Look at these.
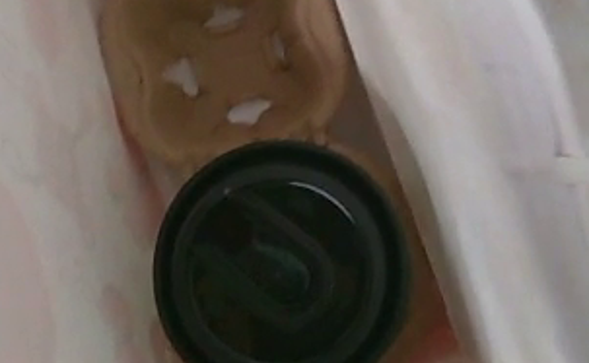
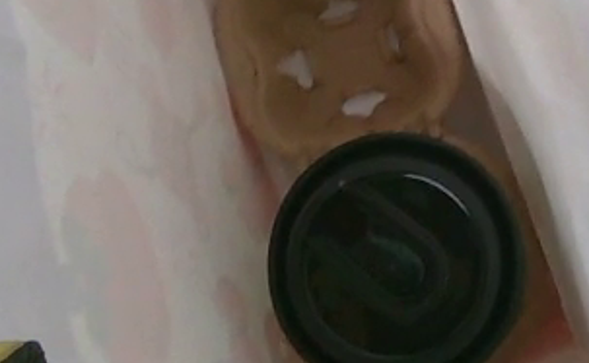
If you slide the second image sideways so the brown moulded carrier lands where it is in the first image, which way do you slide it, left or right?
left

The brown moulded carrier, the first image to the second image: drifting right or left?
right

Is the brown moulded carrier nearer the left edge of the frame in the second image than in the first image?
no

